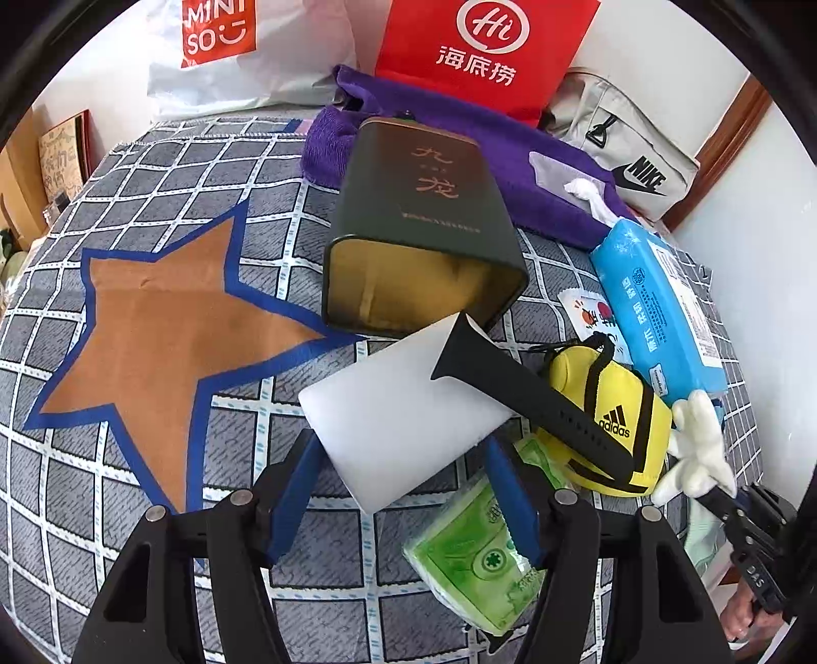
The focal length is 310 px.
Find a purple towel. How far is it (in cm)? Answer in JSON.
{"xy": [506, 141], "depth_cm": 31.2}
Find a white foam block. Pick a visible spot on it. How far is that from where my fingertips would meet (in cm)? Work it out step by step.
Where the fingertips would meet: at (402, 437), depth ≈ 13.1 cm
White foam block: at (389, 427), depth ≈ 10.6 cm
Forward = object depth − fingertip depth = 10.6 − 13.1 = -2.5 cm
Right of the fingertips ≈ -0.4 cm
Down from the fingertips ≈ -1.0 cm
Straight-line distance = √(forward² + right² + down²) = √((-2.5)² + (-0.4)² + (-1.0)²) = 2.7 cm
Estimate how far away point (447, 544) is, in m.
0.095
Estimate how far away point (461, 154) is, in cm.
14.5
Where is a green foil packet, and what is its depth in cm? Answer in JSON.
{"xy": [466, 556], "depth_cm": 9.4}
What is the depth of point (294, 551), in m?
0.100
